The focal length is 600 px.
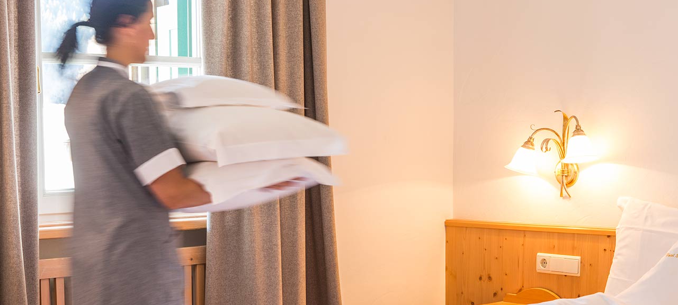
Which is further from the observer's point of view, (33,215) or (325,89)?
(325,89)

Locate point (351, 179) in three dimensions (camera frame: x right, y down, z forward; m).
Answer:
(0.06, 0.13, 2.86)

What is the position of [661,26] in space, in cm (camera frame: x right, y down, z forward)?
(137, -53, 253)

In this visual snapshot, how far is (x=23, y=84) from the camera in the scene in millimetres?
2000

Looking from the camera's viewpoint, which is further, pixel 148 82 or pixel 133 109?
pixel 148 82

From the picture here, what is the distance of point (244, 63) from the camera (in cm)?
239

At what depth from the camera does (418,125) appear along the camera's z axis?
3.09 m

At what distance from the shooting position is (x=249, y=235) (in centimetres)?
235

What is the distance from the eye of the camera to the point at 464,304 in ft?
10.2

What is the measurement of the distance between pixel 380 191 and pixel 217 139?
1.93 m

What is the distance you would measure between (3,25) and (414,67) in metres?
1.88

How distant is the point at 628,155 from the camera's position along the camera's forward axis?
103 inches

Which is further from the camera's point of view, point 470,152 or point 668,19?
point 470,152

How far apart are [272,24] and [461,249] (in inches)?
59.6

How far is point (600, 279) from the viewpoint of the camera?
8.67ft

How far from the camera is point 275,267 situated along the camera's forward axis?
7.86 feet

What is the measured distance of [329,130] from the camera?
1.24 meters

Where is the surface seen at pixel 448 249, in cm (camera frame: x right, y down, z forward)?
(58, 51, 315)

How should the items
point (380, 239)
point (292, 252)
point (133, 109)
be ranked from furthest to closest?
1. point (380, 239)
2. point (292, 252)
3. point (133, 109)

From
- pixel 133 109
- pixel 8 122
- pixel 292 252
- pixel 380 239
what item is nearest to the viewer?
pixel 133 109

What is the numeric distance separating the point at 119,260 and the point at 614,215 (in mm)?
2293

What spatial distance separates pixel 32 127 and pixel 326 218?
1.19 m

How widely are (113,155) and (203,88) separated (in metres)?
0.23
